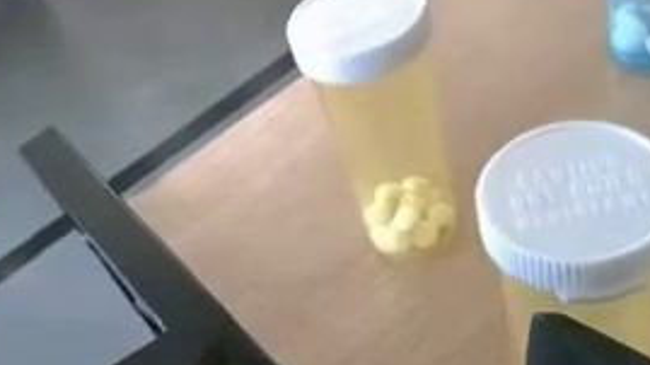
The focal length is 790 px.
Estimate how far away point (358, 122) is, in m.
0.157
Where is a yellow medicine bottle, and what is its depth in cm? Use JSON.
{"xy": [356, 30], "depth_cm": 14.5}
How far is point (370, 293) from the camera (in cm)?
18.2
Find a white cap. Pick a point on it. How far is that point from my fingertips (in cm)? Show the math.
Where the fingertips would meet: at (394, 351), depth ≈ 11.0 cm
White cap: at (583, 182), depth ≈ 10.9 cm
Ahead = object depth − fingertip depth = 10.9 − 11.0 = -0.1 cm
Right of the fingertips ≈ 2.6 cm
Down from the fingertips ≈ -2.4 cm
Straight-line distance = √(ahead² + right² + down²) = √((-0.1)² + 2.6² + (-2.4)²) = 3.5 cm
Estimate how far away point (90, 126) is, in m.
2.016
